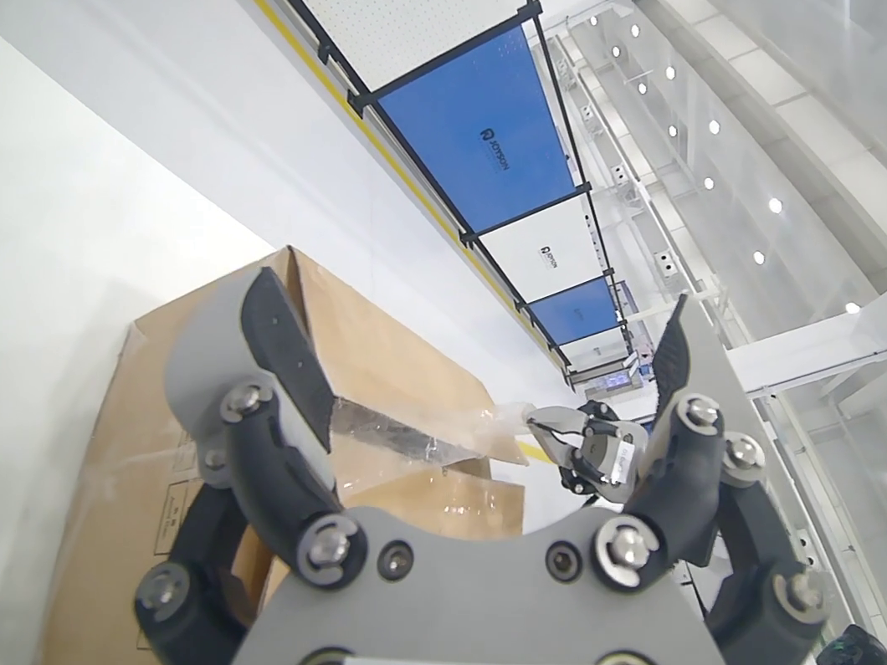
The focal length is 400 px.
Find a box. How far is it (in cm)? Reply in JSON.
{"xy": [138, 483], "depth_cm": 22.2}
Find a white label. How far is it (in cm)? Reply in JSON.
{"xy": [625, 452], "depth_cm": 36.6}
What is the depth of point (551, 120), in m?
2.738
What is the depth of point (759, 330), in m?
7.962
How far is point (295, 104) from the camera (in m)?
1.821
